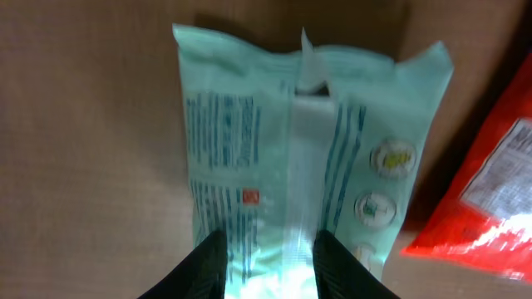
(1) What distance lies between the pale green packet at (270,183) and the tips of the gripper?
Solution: 27 millimetres
